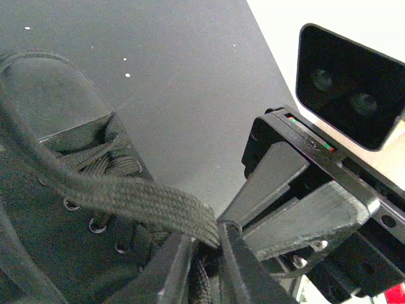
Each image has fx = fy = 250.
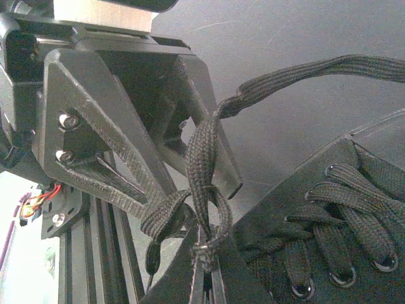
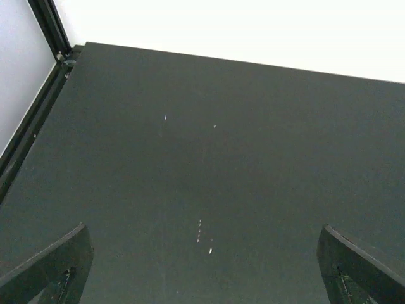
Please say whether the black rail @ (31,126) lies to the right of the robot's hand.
no
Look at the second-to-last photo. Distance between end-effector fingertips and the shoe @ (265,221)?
roughly 4.7 cm
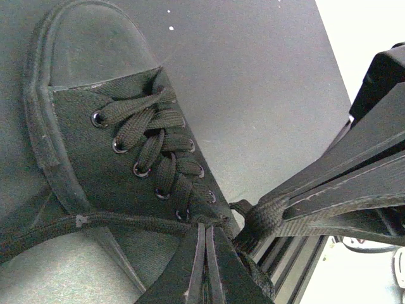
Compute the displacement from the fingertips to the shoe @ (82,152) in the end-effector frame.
Travel 6.1 cm to the left, 1.9 cm up and 3.9 cm forward.
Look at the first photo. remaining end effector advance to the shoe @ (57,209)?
2.1 cm ahead.
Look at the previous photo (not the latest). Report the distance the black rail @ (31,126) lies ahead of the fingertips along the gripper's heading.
Estimated 30.9 cm.
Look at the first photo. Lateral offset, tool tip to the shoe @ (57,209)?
Estimate: 7.0 cm to the left.
